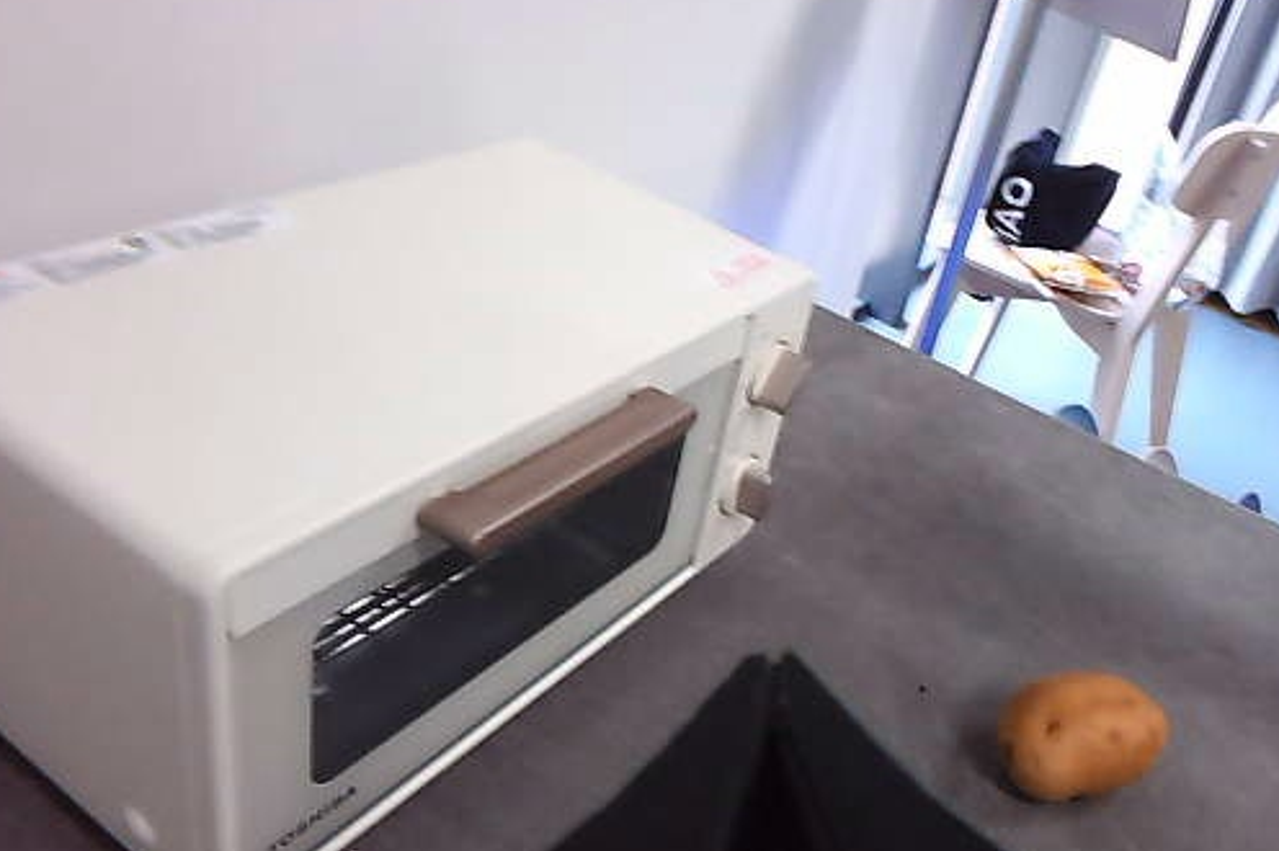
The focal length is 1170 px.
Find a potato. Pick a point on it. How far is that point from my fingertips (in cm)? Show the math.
Where the fingertips would meet: at (779, 739), depth ~ 12.3 cm
Potato: at (1079, 733), depth ~ 59.4 cm
Ahead = object depth - fingertip depth = 59.4 - 12.3 = 47.1 cm
Right of the fingertips ~ 15.5 cm
Down from the fingertips ~ 11.0 cm
Distance = sqrt(ahead**2 + right**2 + down**2) = sqrt(47.1**2 + 15.5**2 + 11.0**2) = 50.8 cm
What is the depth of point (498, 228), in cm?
57.3
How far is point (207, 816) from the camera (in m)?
0.408
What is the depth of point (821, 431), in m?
0.875
